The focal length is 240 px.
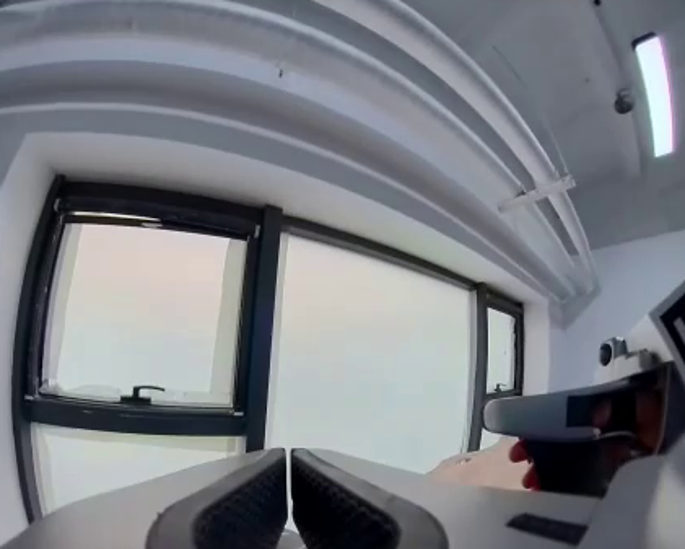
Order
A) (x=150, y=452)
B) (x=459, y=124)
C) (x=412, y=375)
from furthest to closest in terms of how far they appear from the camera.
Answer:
(x=412, y=375) → (x=459, y=124) → (x=150, y=452)

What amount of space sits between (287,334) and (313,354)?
0.15 metres

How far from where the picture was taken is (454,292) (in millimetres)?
1796

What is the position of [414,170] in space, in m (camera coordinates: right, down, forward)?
(0.341, -0.491, 1.165)

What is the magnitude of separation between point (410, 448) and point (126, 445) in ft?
4.83

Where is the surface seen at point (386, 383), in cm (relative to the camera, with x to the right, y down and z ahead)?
(25.4, 57.5, 124.8)

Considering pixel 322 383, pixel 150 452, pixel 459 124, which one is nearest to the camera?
pixel 150 452

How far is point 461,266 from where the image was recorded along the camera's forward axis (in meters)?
1.65

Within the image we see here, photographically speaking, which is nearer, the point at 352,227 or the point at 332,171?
the point at 332,171

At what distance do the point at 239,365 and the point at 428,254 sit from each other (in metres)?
1.24

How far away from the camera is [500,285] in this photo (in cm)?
198.4

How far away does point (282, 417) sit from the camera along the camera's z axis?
0.91 m

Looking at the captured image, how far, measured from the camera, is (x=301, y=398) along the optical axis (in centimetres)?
97.8

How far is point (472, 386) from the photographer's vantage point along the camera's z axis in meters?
1.62

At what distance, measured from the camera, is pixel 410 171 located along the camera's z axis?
46.33 inches

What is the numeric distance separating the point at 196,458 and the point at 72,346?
65.9 cm

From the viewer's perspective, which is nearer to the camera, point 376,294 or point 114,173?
point 114,173

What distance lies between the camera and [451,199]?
1340 mm

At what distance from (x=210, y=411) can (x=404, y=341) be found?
3.564 feet

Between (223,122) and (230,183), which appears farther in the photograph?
(230,183)

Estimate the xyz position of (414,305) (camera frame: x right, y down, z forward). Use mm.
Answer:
(441, 180, 1513)

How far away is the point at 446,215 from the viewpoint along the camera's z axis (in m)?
1.33

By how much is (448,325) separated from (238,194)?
150.4 cm
